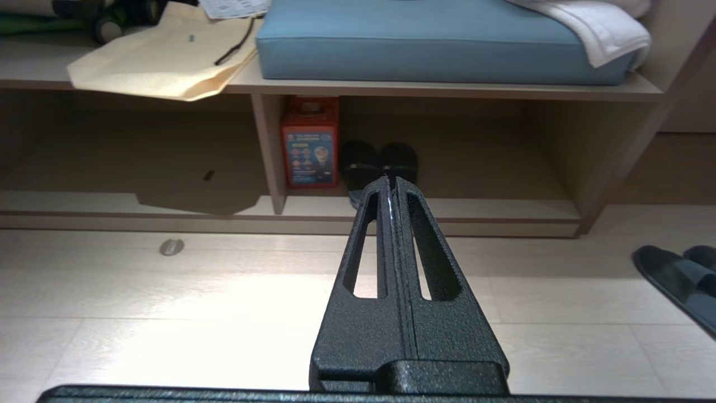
Find the distance between point (x=126, y=318) and point (x=464, y=179).
[a] 91.0 centimeters
[b] 42.9 centimeters
[c] 193.1 centimeters
[d] 409.5 centimeters
=> a
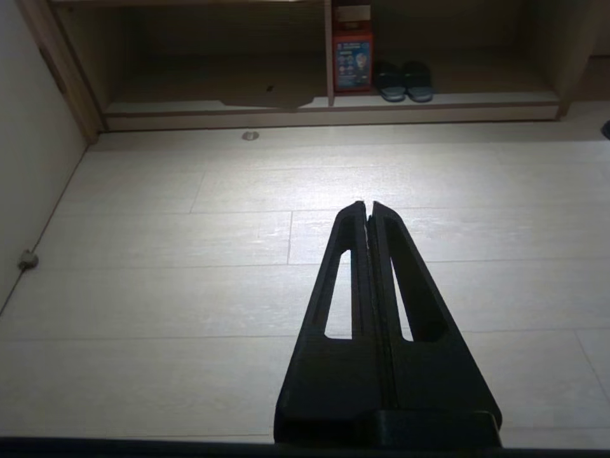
Find the distance between point (x=35, y=104) and point (x=498, y=250).
[a] 460.8 centimeters
[b] 246.1 centimeters
[c] 131.5 centimeters
=> c
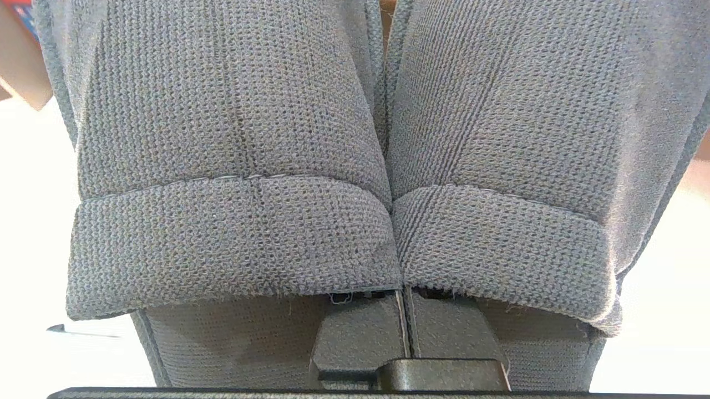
Find the distance between point (x=678, y=337) and point (x=21, y=189).
[a] 135.9 centimeters
[b] 265.1 centimeters
=> a
